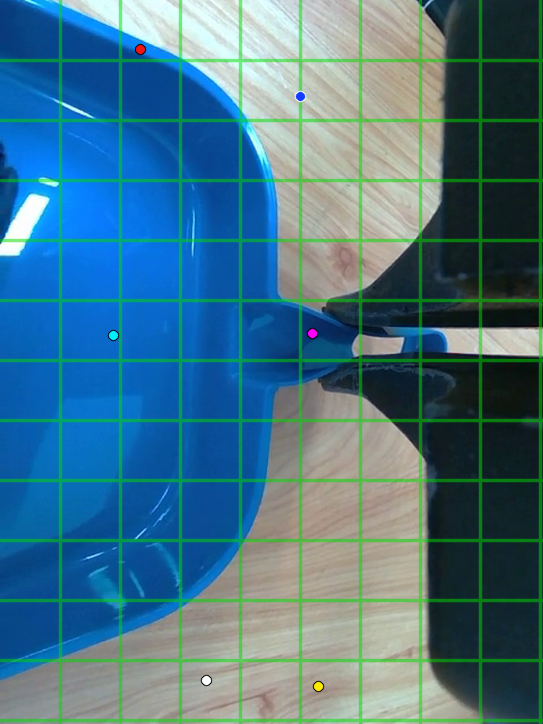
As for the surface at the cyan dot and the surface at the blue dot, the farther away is the surface at the blue dot.
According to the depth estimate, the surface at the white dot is 13.9 centimetres from the camera.
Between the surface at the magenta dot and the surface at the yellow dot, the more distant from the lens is the surface at the yellow dot.
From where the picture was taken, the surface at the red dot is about 9.3 centimetres away.
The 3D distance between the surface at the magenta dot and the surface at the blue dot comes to 7.9 centimetres.
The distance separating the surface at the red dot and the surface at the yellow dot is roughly 19.0 centimetres.
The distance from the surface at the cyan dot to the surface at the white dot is 9.8 centimetres.
